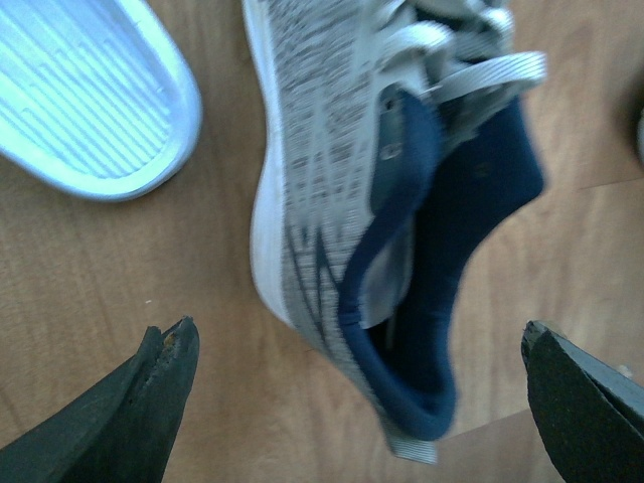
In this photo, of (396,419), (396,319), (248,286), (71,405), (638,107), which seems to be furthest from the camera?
(638,107)

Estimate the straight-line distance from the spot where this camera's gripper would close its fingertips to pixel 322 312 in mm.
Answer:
51

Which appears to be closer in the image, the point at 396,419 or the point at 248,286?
the point at 396,419

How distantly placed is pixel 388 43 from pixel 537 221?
0.224 m

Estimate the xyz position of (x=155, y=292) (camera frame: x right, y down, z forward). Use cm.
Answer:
(-8.9, 2.5, 21.4)

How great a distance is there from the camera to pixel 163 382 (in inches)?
3.18

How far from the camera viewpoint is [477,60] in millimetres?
133

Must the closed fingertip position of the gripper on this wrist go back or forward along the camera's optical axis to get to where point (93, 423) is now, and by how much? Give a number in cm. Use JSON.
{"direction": "back", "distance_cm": 3.8}

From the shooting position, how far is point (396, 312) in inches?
7.40

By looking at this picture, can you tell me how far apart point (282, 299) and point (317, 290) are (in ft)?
0.126

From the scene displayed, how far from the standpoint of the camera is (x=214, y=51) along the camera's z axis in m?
0.187

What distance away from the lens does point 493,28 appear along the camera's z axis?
0.130 metres

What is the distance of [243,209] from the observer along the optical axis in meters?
0.216

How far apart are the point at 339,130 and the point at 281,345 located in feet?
0.513

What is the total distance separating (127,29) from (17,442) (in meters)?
0.154

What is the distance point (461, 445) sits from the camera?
0.347 meters

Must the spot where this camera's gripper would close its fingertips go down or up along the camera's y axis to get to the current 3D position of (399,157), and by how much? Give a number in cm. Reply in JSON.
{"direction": "up", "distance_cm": 4.7}

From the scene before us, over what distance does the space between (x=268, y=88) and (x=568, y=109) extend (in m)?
0.212

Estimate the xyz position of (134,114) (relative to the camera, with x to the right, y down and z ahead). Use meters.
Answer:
(-0.080, -0.056, 0.170)

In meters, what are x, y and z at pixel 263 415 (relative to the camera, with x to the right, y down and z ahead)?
(-0.038, 0.111, 0.263)

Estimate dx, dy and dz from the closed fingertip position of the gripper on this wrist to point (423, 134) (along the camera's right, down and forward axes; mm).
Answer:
(19, -53, 10)

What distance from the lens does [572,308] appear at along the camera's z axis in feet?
1.086

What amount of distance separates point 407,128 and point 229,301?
0.153 metres

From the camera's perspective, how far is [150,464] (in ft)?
0.257

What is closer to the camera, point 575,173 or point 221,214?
point 221,214

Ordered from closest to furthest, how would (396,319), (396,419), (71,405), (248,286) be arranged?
(71,405), (396,419), (396,319), (248,286)

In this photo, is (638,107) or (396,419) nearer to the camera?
(396,419)
